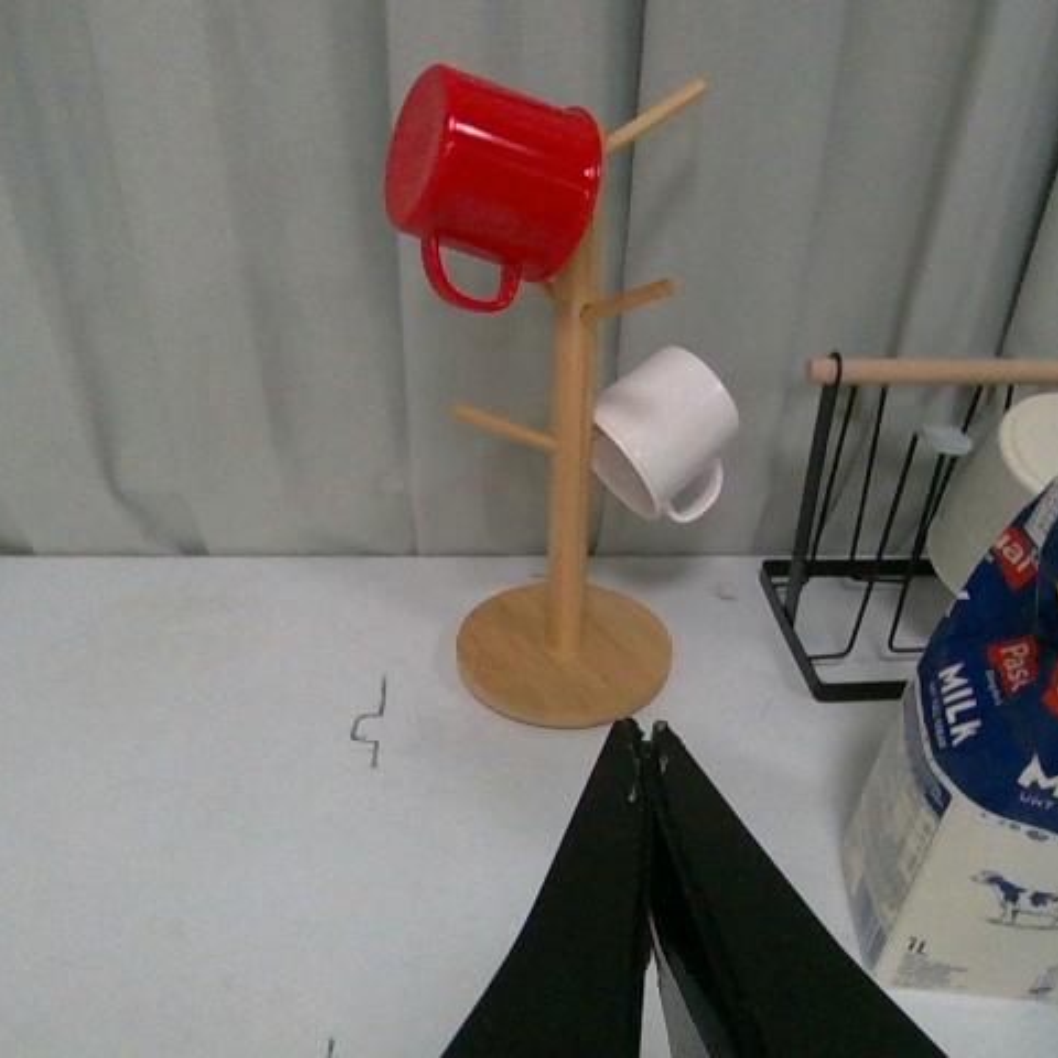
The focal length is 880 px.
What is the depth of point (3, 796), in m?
0.427
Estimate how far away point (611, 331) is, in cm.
51.4
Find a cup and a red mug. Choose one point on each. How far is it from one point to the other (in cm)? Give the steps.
Cup: at (664, 419), depth ~ 45.0 cm
Red mug: at (492, 166), depth ~ 34.0 cm
Offset in the image plane ~ 11.6 cm
Depth offset = 45.0 - 34.0 = 11.0 cm
Straight-line distance = sqrt(offset in the image plane**2 + depth offset**2) = sqrt(11.6**2 + 11.0**2) = 16.0 cm
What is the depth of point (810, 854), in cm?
40.9
